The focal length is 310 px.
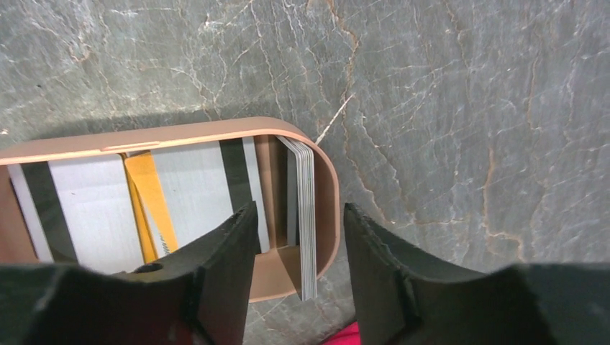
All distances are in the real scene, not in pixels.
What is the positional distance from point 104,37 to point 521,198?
307 millimetres

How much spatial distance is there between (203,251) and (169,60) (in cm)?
12.3

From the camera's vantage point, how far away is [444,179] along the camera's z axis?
0.23 m

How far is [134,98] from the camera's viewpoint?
0.17 metres

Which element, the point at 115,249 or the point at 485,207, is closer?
the point at 115,249

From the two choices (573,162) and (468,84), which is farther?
(573,162)

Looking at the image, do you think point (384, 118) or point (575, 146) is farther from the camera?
point (575, 146)

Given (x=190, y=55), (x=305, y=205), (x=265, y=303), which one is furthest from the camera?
(x=265, y=303)

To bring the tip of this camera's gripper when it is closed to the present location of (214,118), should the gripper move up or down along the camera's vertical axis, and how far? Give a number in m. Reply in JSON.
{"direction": "up", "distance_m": 0.049}

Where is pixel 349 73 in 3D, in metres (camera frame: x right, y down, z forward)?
(0.028, -0.060, 0.188)

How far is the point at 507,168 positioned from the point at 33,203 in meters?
0.31

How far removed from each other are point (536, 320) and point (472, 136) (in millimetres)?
217

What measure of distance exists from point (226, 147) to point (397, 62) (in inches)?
4.57

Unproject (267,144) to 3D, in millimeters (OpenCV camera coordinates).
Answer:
(-21, -17, 185)

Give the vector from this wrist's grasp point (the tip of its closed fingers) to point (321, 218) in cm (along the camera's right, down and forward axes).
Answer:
(1.2, 1.0, 3.3)

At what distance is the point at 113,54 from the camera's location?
0.16 meters

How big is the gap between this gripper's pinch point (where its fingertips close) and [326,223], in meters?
0.04

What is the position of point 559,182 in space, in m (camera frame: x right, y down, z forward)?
(0.210, 0.007, 0.253)

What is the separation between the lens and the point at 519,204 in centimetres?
25.3

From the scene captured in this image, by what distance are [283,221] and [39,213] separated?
5.35 inches

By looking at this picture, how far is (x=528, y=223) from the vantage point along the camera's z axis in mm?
263

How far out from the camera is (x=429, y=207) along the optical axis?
236mm

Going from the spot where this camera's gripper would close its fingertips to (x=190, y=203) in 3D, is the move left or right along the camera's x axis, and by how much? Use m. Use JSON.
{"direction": "left", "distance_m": 0.064}

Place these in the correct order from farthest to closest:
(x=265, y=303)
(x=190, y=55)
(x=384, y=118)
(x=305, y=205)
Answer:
1. (x=265, y=303)
2. (x=384, y=118)
3. (x=190, y=55)
4. (x=305, y=205)

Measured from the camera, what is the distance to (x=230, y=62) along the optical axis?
17.3cm

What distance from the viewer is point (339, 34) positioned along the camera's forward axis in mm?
179

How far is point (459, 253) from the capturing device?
259 mm
